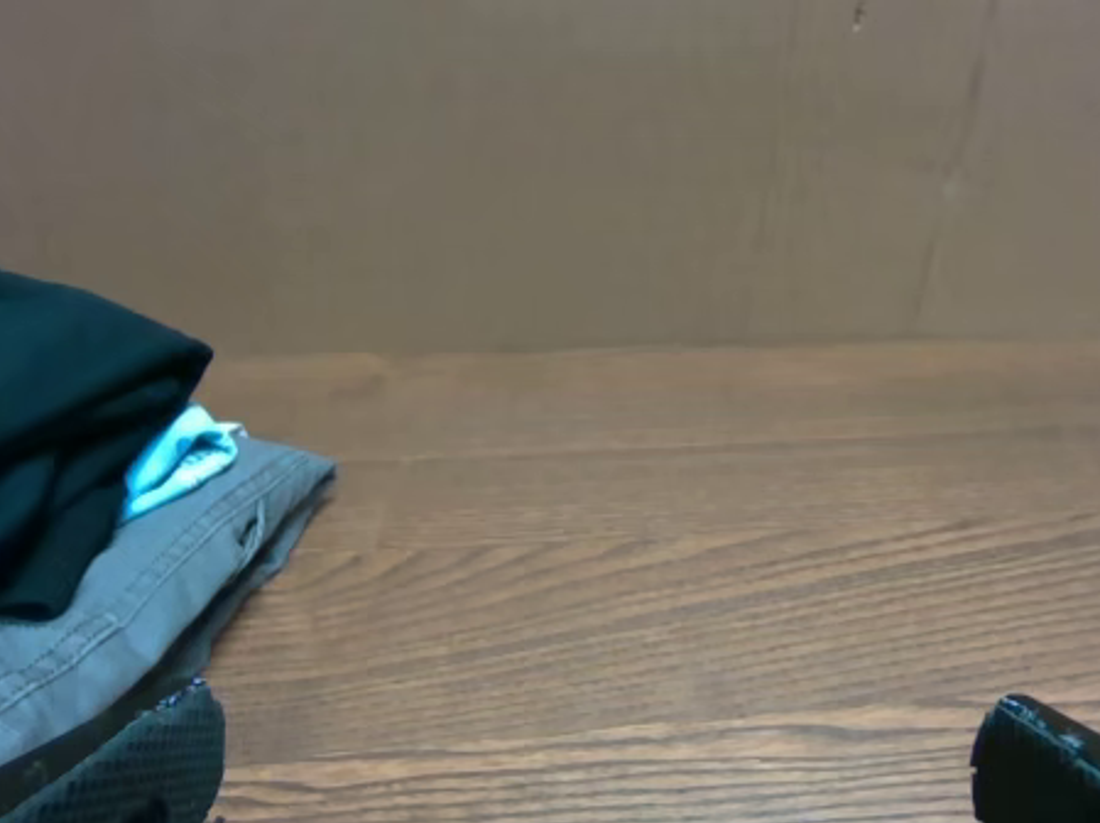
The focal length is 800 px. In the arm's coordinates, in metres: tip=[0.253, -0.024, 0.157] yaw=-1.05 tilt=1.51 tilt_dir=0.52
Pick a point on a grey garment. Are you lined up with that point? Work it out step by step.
Grey garment: pixel (18, 677)
Going straight down, the gripper lands: below the image
Offset right in the image ≈ -0.170 m
Offset up in the image ≈ 0.102 m
Image right, in the arm's axes = (cos(yaw), sin(yaw)) = (cos(-1.05), sin(-1.05)) = (0.498, -0.867)
Image up, in the arm's axes = (-sin(yaw), cos(yaw)) = (0.867, 0.498)
Move = offset right × image right + offset up × image up = -0.170 × (0.498, -0.867) + 0.102 × (0.867, 0.498) = (0.004, 0.198) m
Target = tip + move = (0.253, -0.024) + (0.004, 0.198) = (0.257, 0.174) m
Length of the move = √(0.004² + 0.198²) = 0.198 m
Lined up (within 0.02 m)? 0.198 ≥ 0.02, so no
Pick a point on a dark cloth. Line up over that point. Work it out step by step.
Dark cloth: pixel (1, 383)
Going straight down, the gripper lands: below the image
Offset right in the image ≈ -0.216 m
Offset up in the image ≈ 0.188 m
Image right, in the arm's axes = (cos(yaw), sin(yaw)) = (cos(-1.05), sin(-1.05)) = (0.498, -0.867)
Image up, in the arm's axes = (-sin(yaw), cos(yaw)) = (0.867, 0.498)
Move = offset right × image right + offset up × image up = -0.216 × (0.498, -0.867) + 0.188 × (0.867, 0.498) = (0.055, 0.281) m
Target = tip + move = (0.253, -0.024) + (0.055, 0.281) = (0.308, 0.257) m
Length of the move = √(0.055² + 0.281²) = 0.286 m
Lined up before the move (within 0.02 m)? 0.286 ≥ 0.02, so no
